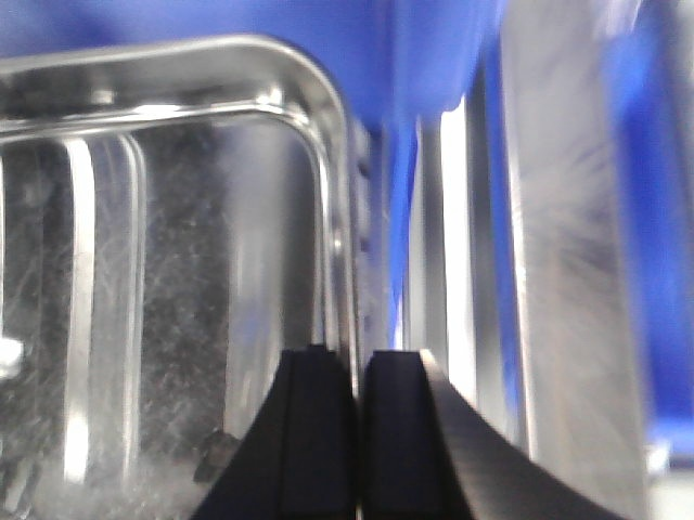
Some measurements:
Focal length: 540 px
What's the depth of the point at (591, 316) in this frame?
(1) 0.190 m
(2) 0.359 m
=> 1
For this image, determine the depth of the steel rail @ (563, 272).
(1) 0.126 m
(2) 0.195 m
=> 2
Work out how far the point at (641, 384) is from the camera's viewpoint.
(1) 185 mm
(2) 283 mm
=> 1
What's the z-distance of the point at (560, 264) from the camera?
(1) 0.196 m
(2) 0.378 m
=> 1
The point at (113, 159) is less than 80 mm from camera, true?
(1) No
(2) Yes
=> 1
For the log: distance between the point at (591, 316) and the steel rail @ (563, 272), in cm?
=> 1.8 cm
